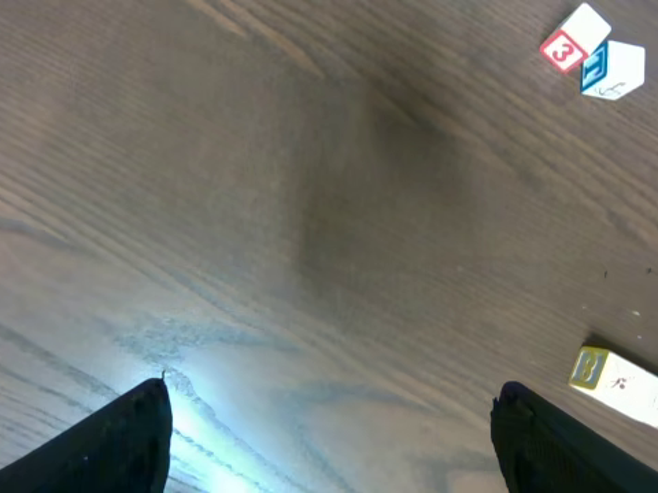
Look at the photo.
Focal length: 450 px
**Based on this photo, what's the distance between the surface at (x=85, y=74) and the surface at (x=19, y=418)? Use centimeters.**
23

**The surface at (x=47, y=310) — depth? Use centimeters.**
28

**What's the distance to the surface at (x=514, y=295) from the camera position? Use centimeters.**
32

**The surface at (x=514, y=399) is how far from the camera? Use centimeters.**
9

